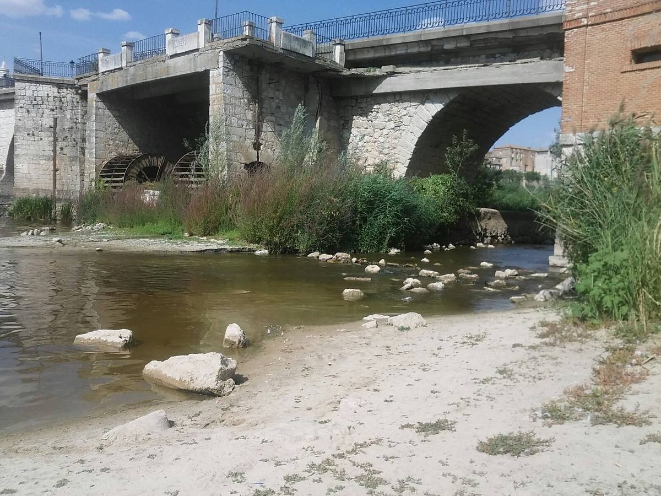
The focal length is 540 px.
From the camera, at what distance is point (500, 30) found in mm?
14891

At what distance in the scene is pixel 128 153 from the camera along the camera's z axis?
73.6 feet

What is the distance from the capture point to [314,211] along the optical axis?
1212 centimetres

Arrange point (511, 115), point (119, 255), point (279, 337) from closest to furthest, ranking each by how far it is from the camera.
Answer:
point (279, 337), point (119, 255), point (511, 115)

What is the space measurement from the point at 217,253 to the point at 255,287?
3.85 m

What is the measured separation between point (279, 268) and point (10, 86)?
23.3 meters

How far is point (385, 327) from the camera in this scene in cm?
546

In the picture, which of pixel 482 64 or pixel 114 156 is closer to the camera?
pixel 482 64

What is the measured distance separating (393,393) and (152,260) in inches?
305

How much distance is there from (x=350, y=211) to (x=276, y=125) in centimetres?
594

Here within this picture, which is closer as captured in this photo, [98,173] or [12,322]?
[12,322]

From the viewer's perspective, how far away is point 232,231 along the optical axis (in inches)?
518

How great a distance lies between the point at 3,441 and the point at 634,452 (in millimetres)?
3146

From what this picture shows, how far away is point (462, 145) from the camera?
17.3 metres

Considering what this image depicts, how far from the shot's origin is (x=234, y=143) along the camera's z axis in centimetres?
1609

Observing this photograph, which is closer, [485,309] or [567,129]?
[485,309]

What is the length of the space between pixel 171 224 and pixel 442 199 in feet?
26.4

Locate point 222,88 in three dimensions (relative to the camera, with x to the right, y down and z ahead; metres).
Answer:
(-3.18, -4.69, 15.77)

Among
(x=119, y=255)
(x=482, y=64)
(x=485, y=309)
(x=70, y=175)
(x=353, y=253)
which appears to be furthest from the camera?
(x=70, y=175)

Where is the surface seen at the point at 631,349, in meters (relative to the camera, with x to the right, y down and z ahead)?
(2.10, 0.70, 3.74)

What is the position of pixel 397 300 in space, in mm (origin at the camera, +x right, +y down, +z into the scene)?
(941, 733, 7477)

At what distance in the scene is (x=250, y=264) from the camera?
10414mm

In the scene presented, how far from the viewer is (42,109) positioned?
22438 millimetres
